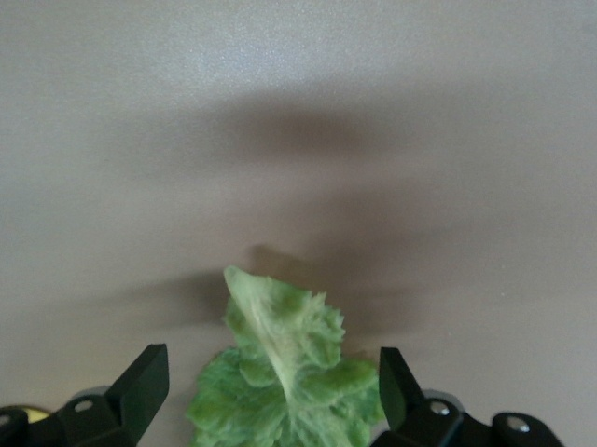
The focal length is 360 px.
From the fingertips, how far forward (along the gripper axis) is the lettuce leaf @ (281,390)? Approx. 0.032 metres.
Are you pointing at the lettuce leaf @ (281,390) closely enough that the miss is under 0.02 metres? no
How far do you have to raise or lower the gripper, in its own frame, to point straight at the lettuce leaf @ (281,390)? Down: 0.036 metres.
